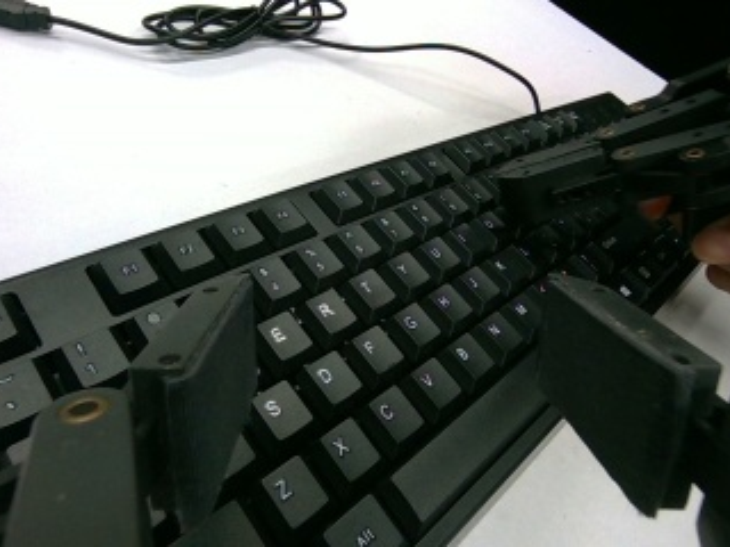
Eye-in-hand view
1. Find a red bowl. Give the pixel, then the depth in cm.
not found
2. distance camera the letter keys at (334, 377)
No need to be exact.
about 15 cm
